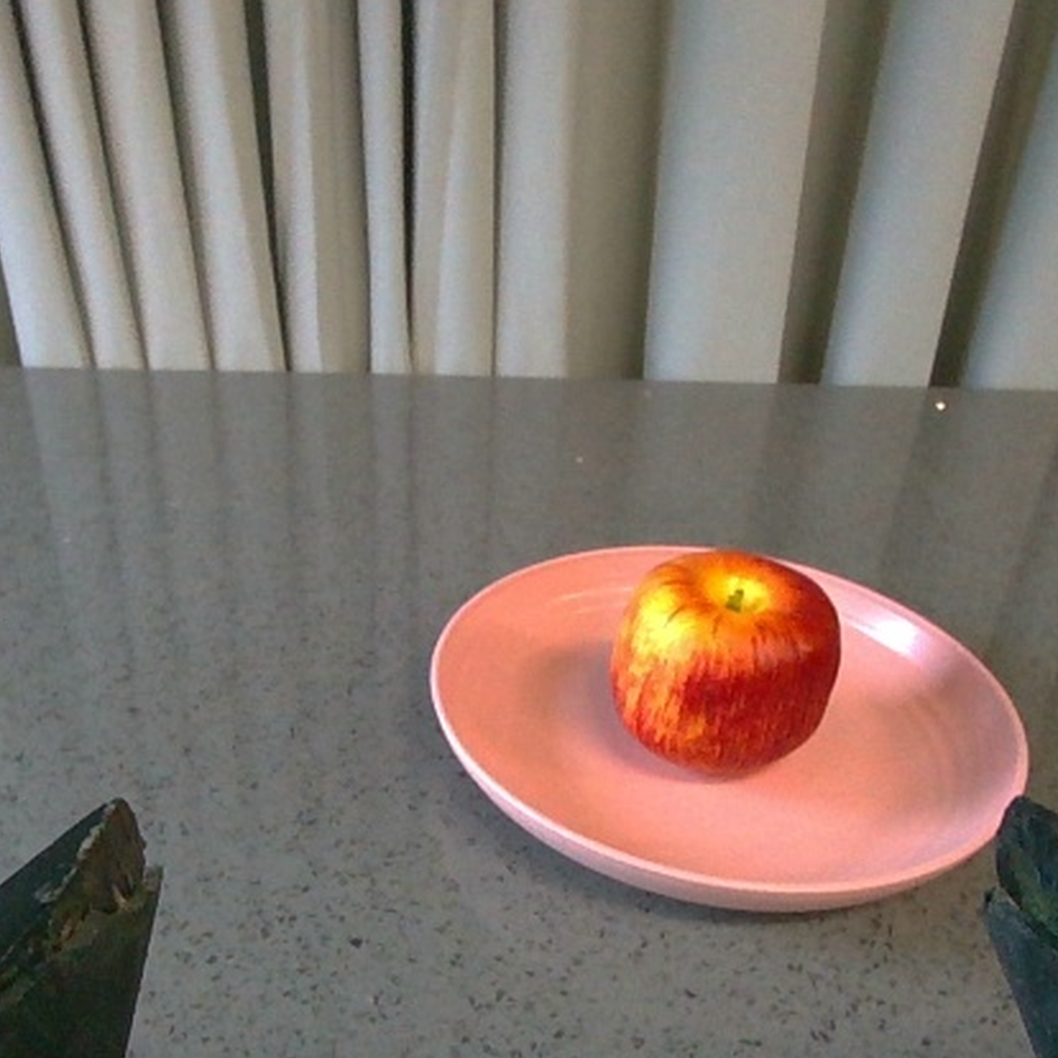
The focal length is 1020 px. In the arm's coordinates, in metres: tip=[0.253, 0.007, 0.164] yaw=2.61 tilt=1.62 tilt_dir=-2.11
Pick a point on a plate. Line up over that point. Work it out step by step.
Plate: at (512, 704)
Spot straight below the gripper: below the image
Offset right in the image ≈ 0.017 m
Offset up in the image ≈ 0.230 m
Image right, in the arm's axes = (cos(yaw), sin(yaw)) = (cos(2.61), sin(2.61)) = (-0.862, 0.507)
Image up, in the arm's axes = (-sin(yaw), cos(yaw)) = (-0.507, -0.862)
Move = offset right × image right + offset up × image up = 0.017 × (-0.862, 0.507) + 0.230 × (-0.507, -0.862) = (-0.131, -0.190) m
New position = tip + move = (0.253, 0.007) + (-0.131, -0.190) = (0.122, -0.183) m
Distance to move = √((-0.131)² + (-0.190)²) = 0.231 m
Lined up to begin with (within 0.02 m)? 0.231 ≥ 0.02, so no
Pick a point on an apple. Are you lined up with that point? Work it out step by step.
Apple: at (727, 663)
Spot straight below the gripper: below the image
Offset right in the image ≈ 0.074 m
Offset up in the image ≈ 0.179 m
Image right, in the arm's axes = (cos(yaw), sin(yaw)) = (cos(2.61), sin(2.61)) = (-0.862, 0.507)
Image up, in the arm's axes = (-sin(yaw), cos(yaw)) = (-0.507, -0.862)
Move = offset right × image right + offset up × image up = 0.074 × (-0.862, 0.507) + 0.179 × (-0.507, -0.862) = (-0.155, -0.117) m
New position = tip + move = (0.253, 0.007) + (-0.155, -0.117) = (0.098, -0.110) m
Distance to move = √((-0.155)² + (-0.117)²) = 0.194 m
Lined up (within 0.02 m)? 0.194 ≥ 0.02, so no
